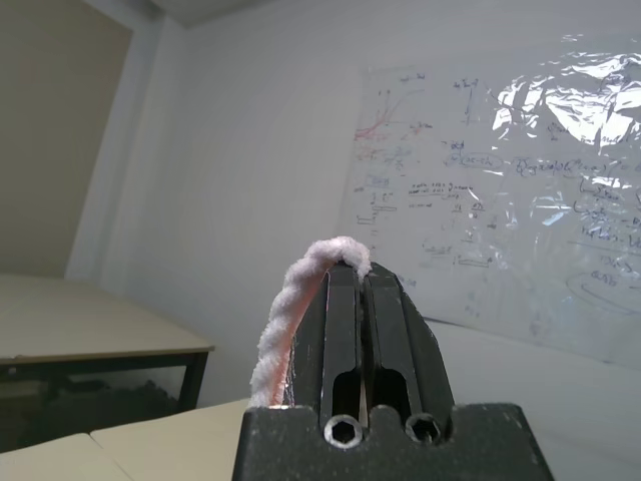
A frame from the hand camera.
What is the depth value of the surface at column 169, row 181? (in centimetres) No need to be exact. Approximately 223 cm.
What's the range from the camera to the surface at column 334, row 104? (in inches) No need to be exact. About 65 in from the camera.
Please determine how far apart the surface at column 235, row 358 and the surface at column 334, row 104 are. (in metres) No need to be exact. Straight line: 1.19 m.
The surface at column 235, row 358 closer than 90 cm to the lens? No.
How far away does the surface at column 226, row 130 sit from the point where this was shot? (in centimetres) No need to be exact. Its depth is about 201 cm.
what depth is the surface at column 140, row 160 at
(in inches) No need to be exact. 90 in from the camera.
